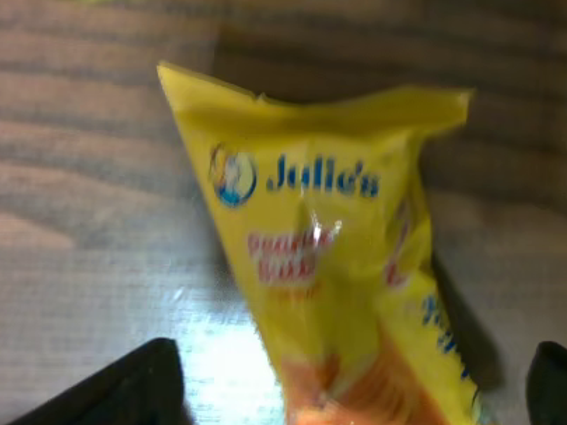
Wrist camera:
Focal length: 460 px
I'd like the distance from the camera to point <37, 327>.
Answer: Approx. 13.9 centimetres.
I'd like the distance from the camera to point <219, 386>.
Answer: Approx. 13.6 centimetres.
I'd like the distance from the camera to point <384, 32>.
Answer: Approx. 11.3 centimetres.
I'd like the distance from the camera to point <224, 51>.
Answer: Approx. 11.9 centimetres.
I'd like the distance from the camera to point <307, 98>.
Answer: Approx. 11.8 centimetres.
I'd like the distance from the camera to point <224, 119>.
Answer: Approx. 9.4 centimetres.
